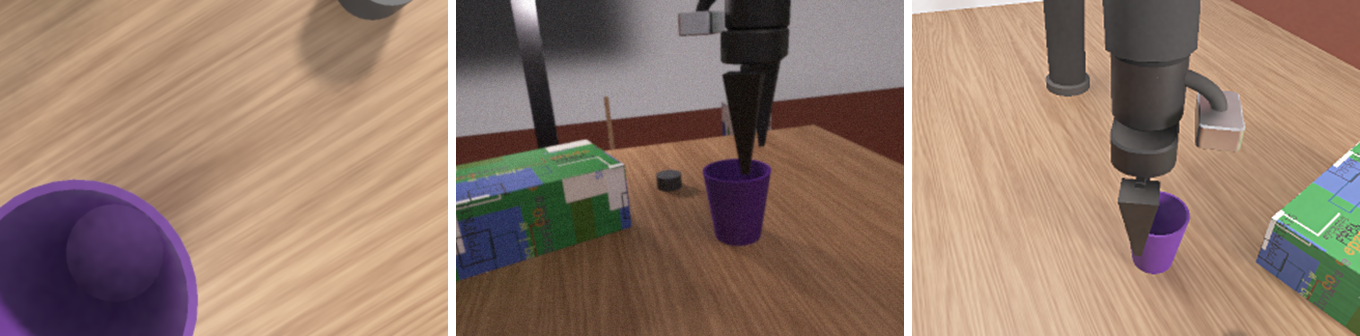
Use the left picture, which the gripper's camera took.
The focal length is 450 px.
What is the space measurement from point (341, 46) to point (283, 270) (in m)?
0.11

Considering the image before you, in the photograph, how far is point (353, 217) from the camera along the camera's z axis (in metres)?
0.23

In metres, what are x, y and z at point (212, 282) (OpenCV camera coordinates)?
(-0.006, 0.055, 0.221)

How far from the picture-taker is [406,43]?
229mm

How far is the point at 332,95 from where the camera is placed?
0.741 ft

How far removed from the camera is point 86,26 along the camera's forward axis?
0.705 ft

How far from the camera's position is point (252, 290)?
223mm

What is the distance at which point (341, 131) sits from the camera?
226 millimetres

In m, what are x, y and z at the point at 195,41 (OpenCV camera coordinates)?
(-0.014, -0.062, 0.220)

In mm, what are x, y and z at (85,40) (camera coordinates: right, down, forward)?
(-68, -62, 215)

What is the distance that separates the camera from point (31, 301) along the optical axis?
6.73 inches

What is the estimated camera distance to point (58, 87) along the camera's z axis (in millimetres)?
214

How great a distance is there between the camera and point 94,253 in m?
0.21
